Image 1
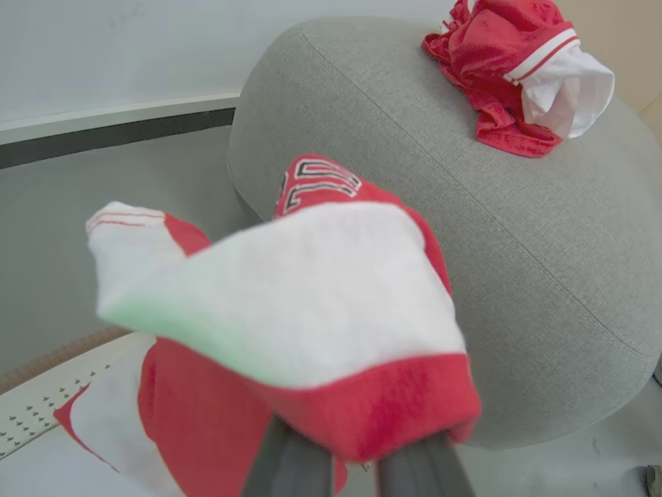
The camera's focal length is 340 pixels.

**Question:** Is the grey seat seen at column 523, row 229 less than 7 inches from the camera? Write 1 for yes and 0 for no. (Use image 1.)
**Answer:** 0

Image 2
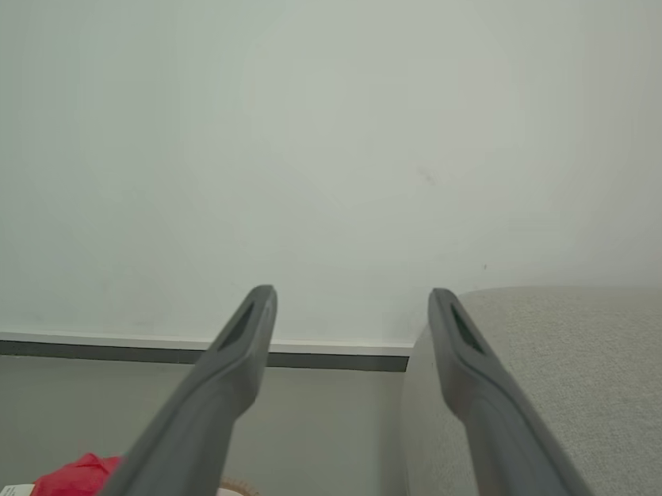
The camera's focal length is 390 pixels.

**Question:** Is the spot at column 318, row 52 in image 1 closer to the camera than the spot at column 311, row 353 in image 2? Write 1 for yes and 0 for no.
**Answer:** 1

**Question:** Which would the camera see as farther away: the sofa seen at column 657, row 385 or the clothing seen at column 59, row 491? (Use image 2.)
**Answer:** The clothing.

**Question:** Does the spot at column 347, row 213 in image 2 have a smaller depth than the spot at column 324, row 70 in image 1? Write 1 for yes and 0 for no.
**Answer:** 0

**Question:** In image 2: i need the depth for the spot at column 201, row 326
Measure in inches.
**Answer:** 32.3 inches.

